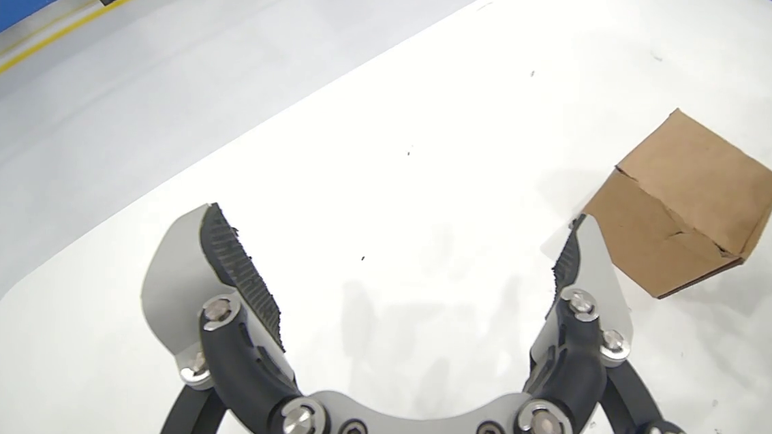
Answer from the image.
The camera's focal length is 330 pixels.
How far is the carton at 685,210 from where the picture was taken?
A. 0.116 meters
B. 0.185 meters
B
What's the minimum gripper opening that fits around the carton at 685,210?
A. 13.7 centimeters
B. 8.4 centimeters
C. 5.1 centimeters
B
